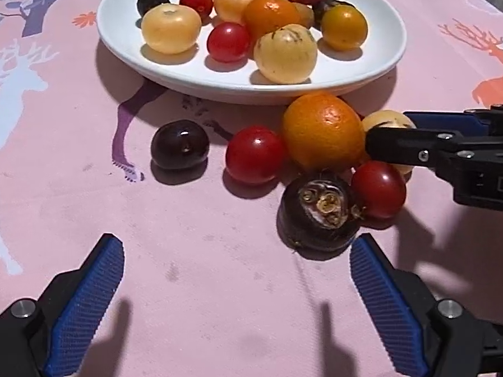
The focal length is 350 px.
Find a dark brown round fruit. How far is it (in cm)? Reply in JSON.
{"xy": [320, 214], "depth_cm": 15.3}
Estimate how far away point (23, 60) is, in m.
0.260
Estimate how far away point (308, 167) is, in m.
0.174
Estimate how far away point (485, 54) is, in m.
0.301
